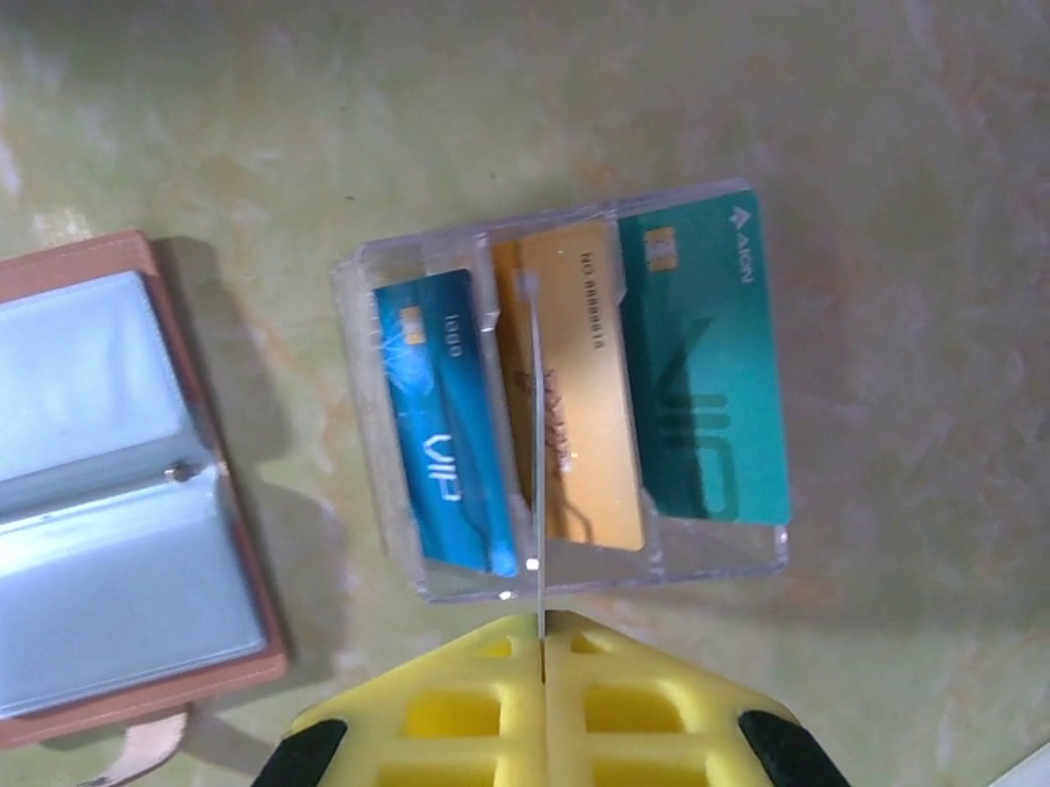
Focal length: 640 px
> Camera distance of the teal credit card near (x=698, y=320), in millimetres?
roughly 168 millimetres
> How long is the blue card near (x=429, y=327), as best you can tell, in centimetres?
roughly 8.7 centimetres
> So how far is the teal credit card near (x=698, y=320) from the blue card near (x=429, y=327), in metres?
roughly 0.075 metres
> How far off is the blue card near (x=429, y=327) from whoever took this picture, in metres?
roughly 0.185 metres
